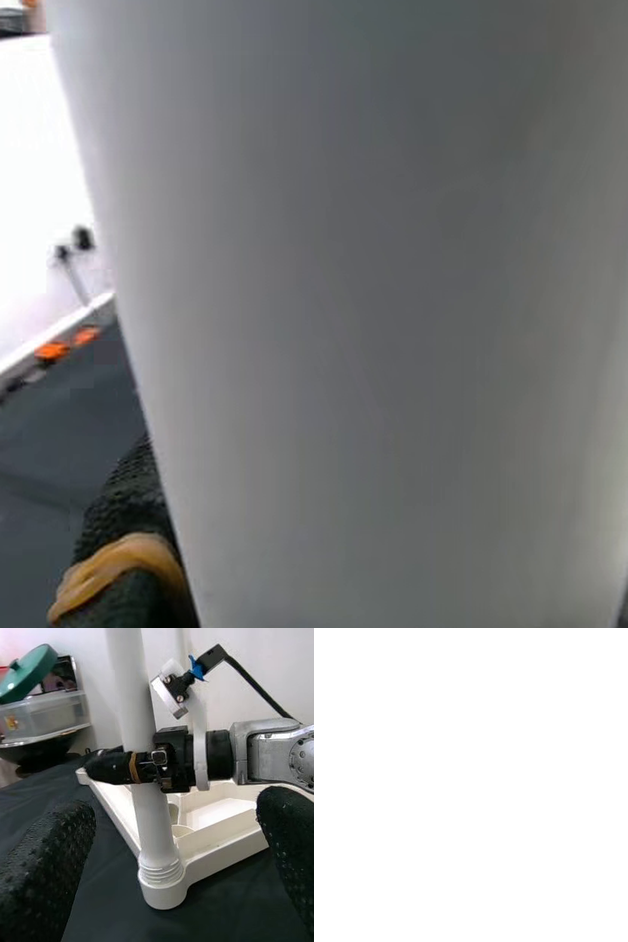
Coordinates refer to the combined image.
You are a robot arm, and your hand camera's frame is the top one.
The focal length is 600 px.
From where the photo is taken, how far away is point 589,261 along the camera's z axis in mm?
45

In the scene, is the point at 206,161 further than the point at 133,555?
No

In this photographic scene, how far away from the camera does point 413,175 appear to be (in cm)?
4.2

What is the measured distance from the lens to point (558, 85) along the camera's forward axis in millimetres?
40

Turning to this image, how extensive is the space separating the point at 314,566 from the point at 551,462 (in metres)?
0.024

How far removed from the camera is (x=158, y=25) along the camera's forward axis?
0.127 feet

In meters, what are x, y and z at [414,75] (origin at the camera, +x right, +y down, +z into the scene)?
(0.006, -0.016, 0.039)

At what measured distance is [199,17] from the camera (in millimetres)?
38

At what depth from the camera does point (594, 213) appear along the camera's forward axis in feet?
0.143

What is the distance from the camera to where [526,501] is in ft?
0.181

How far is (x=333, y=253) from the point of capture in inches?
1.76

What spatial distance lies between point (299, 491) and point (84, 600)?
0.026 meters

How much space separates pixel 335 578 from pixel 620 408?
0.031m

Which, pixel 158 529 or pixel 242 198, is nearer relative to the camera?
pixel 242 198

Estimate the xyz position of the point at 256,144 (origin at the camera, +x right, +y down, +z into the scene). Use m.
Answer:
(-0.004, -0.012, 0.042)

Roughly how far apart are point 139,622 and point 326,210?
0.150 ft

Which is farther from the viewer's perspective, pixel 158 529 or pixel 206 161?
pixel 158 529

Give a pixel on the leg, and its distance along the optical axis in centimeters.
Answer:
(398, 302), 4.6 centimeters
